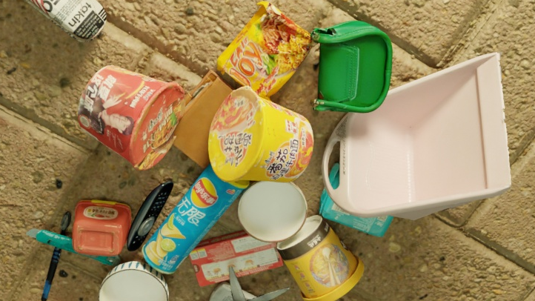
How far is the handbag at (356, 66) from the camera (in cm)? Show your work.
Edges: (352, 20), (352, 112)
Physical span parallel to the image plane ≈ 13.7 cm
Span in pixels = 112 - 20 = 92 px
Focal length ≈ 680 px
Depth = focal length * physical span / span in pixels = 680 * 13.7 / 92 = 101.3 cm
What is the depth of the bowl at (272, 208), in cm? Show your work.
Edges: (237, 211), (306, 211)
Physical span parallel to the image plane ≈ 11.4 cm
Span in pixels = 306 - 237 = 69 px
Depth = focal length * physical span / span in pixels = 680 * 11.4 / 69 = 112.3 cm
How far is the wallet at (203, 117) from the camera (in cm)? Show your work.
Edges: (215, 72), (188, 157)
Physical span parallel to the image plane ≈ 14.0 cm
Span in pixels = sqrt((215 - 188)^2 + (157 - 72)^2) = 89 px
Depth = focal length * physical span / span in pixels = 680 * 14.0 / 89 = 107.0 cm
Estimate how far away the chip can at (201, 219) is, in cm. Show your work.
Edges: (224, 181), (151, 267)
Physical span parallel to the image plane ≈ 18.3 cm
Span in pixels = sqrt((224 - 151)^2 + (267 - 181)^2) = 113 px
Depth = focal length * physical span / span in pixels = 680 * 18.3 / 113 = 110.1 cm
